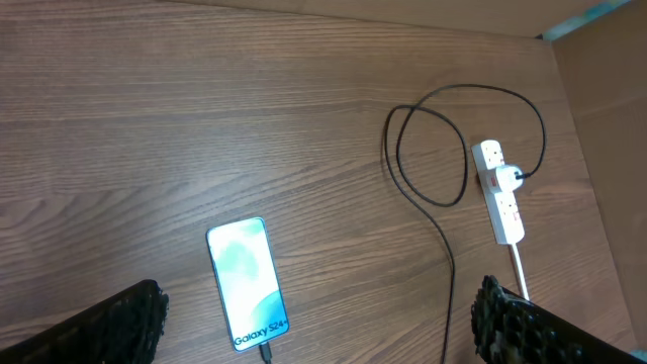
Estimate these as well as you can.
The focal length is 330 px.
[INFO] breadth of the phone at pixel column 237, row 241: 7.3 centimetres
